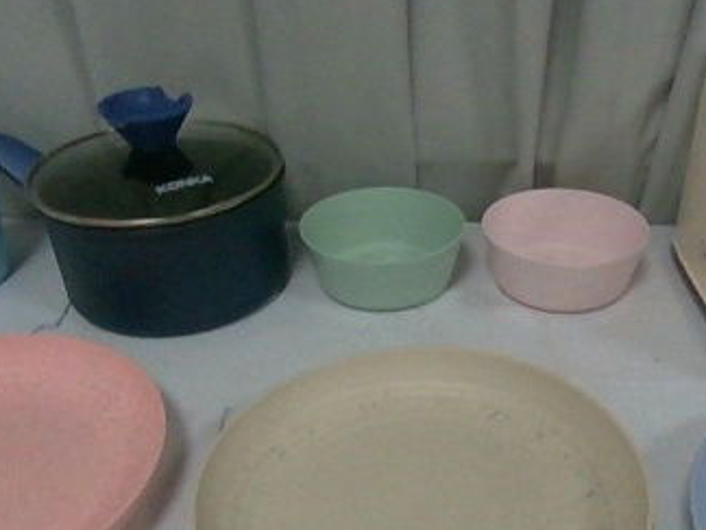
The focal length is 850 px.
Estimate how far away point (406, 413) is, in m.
0.503
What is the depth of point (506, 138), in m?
0.644
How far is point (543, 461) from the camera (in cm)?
47.3
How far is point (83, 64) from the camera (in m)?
0.604
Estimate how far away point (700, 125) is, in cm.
60.0
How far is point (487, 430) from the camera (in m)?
0.491
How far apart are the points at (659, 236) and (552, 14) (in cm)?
18.2
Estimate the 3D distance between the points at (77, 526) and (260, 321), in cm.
21.5
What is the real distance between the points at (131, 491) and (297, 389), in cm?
10.6
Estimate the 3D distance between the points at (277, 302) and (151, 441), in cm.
17.0
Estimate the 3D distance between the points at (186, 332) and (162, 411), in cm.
9.0
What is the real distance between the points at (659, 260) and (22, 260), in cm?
47.8
